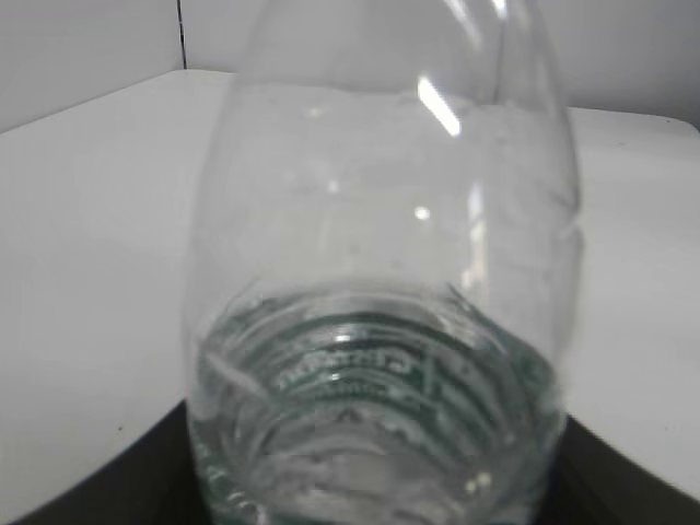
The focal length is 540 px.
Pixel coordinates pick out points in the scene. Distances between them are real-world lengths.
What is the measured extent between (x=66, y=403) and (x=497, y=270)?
0.207 metres

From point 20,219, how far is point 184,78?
1.224 feet

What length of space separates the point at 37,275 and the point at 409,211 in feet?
0.671

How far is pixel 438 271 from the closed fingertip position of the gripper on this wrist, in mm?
167

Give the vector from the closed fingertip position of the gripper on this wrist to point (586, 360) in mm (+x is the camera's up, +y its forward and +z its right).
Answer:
(-14, 113, 99)

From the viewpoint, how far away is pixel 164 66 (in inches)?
25.29

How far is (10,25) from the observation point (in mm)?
433

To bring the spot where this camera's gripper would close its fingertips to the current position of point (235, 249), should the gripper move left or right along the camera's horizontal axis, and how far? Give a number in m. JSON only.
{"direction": "left", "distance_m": 0.064}

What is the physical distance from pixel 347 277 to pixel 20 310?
14.8 cm

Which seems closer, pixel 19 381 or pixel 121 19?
pixel 19 381

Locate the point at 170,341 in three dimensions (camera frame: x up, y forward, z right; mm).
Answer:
(-41, 228, -76)

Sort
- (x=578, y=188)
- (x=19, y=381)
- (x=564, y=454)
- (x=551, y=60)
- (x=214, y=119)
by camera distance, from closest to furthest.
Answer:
(x=564, y=454) → (x=19, y=381) → (x=578, y=188) → (x=214, y=119) → (x=551, y=60)

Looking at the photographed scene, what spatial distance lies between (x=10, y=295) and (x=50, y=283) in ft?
0.056

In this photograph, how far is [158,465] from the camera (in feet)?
0.263

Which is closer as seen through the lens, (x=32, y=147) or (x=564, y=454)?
(x=564, y=454)

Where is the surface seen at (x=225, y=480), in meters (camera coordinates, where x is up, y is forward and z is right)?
(-0.045, 0.103, -0.024)

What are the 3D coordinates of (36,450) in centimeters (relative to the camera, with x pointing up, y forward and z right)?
(-6.7, 17.8, -10.3)

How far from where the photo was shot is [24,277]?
0.869 feet

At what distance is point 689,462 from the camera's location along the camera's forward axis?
0.614 ft

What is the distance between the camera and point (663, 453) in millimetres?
190

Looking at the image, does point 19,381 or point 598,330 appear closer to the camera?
point 19,381

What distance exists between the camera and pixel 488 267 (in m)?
0.288

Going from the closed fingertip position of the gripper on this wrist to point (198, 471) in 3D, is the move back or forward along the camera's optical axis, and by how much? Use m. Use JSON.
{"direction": "back", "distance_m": 0.032}

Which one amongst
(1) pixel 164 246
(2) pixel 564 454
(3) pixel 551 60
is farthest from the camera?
(3) pixel 551 60

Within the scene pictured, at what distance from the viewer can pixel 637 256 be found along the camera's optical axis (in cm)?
31.6

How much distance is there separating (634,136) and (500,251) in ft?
1.040

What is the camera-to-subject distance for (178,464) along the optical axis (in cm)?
8.0
